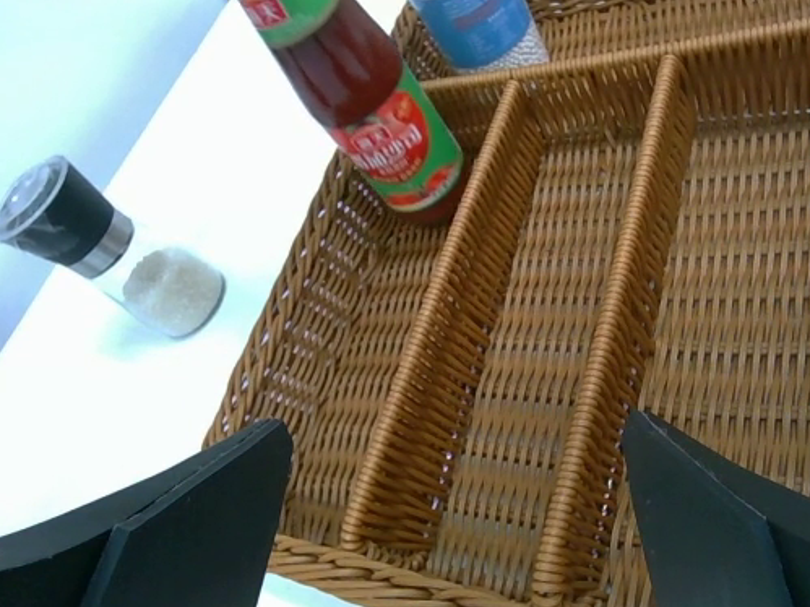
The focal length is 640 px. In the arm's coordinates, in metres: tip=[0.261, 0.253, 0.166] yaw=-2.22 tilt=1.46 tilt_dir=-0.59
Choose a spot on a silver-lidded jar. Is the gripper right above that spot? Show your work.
Silver-lidded jar: at (54, 215)
Going straight down, the gripper lands at: (578, 530)
Gap right in the image ≈ -0.278 m
Gap up in the image ≈ 0.204 m
Image right, in the arm's axes = (cos(yaw), sin(yaw)) = (cos(-2.22), sin(-2.22)) = (-0.605, -0.797)
Image up, in the arm's axes = (-sin(yaw), cos(yaw)) = (0.797, -0.605)
Move = gap right · image right + gap up · image up = -0.278 · (-0.605, -0.797) + 0.204 · (0.797, -0.605) = (0.331, 0.098) m
Target = tip + move = (0.261, 0.253) + (0.331, 0.098) = (0.592, 0.351) m
Length of the move = √(0.331² + 0.098²) = 0.345 m
Lined up (within 0.02 m)? 0.345 ≥ 0.02, so no
